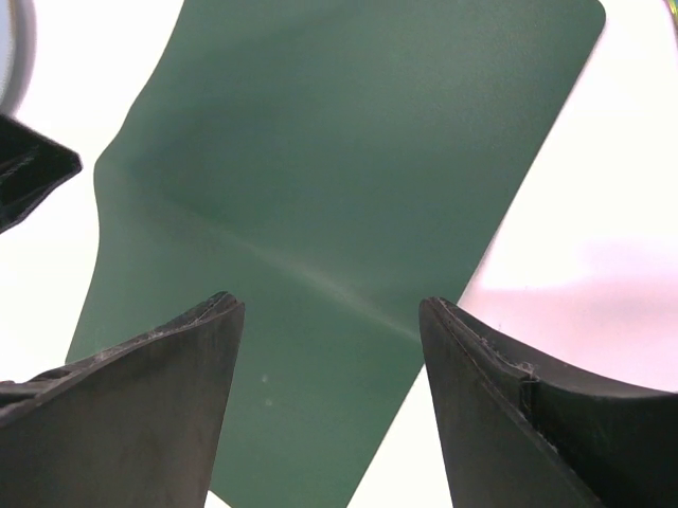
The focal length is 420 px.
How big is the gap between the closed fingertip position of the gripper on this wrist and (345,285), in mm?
151

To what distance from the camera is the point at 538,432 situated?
0.063m

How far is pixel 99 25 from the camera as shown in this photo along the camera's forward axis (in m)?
0.369

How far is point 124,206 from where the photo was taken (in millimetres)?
368

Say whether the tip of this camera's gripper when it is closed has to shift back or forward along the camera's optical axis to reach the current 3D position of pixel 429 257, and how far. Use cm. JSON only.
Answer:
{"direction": "forward", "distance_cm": 13.0}

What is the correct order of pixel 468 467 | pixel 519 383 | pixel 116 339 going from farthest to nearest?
pixel 116 339, pixel 468 467, pixel 519 383

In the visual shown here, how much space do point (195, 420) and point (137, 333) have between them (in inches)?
12.01

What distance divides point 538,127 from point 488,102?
3.4 centimetres

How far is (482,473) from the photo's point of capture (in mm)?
87

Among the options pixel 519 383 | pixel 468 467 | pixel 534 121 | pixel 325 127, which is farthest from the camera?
pixel 325 127

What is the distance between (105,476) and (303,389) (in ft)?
0.847

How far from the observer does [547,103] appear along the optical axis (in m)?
0.250

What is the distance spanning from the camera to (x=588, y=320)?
0.817 feet

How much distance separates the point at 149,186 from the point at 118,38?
13.6cm

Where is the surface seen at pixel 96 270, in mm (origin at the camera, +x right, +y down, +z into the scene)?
(-222, 18, 383)

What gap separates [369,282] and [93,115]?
0.970 ft

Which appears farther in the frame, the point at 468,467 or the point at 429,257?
the point at 429,257

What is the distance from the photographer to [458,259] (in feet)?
0.895

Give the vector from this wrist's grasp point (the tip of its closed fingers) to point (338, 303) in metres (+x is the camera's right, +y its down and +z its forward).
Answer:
(0.004, 0.019, 0.153)

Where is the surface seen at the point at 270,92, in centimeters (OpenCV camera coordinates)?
(-5.0, -11.9, 31.3)

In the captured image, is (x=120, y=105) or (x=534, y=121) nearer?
(x=534, y=121)

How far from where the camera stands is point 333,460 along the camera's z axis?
1.018ft

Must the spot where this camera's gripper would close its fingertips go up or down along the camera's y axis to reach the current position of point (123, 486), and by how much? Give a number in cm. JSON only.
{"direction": "down", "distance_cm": 2.3}

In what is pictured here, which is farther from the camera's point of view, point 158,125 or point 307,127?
point 158,125

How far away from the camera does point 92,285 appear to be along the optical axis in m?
0.386

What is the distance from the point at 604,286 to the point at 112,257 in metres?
0.385

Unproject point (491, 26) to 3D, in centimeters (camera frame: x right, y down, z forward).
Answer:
(9.7, -14.1, 25.9)
